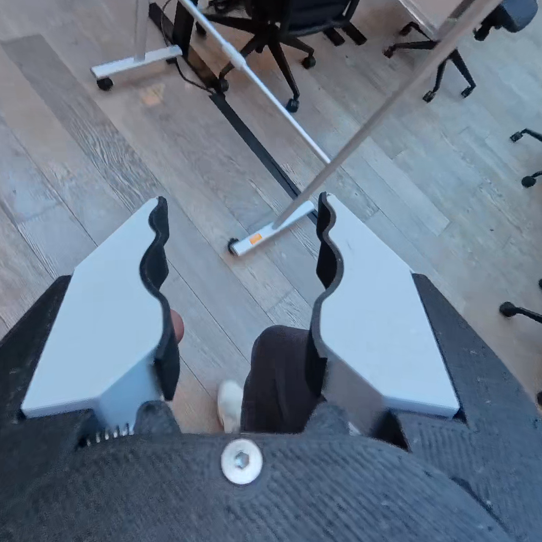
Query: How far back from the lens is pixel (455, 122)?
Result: 2235 mm
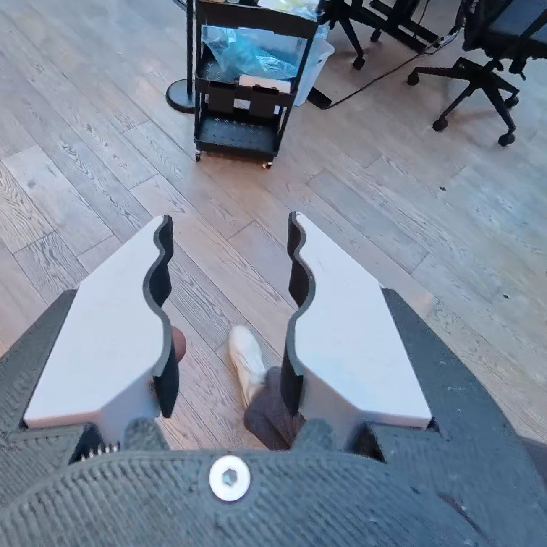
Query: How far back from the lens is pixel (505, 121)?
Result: 1979 mm
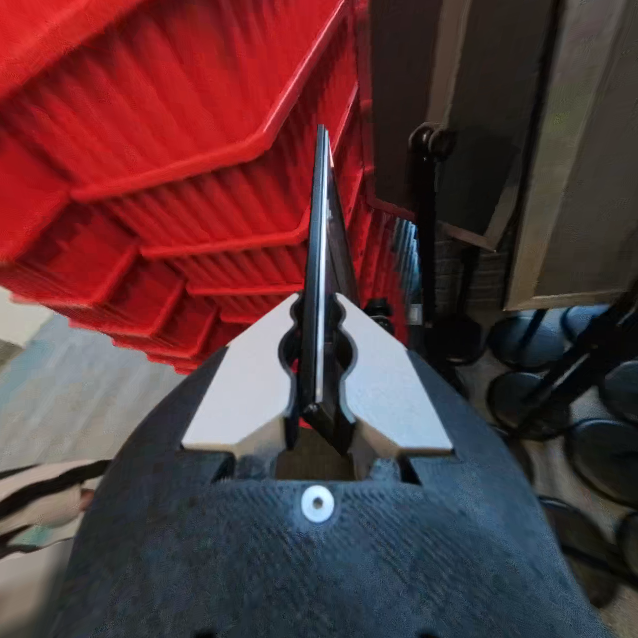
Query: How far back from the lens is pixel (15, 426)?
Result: 1974 mm
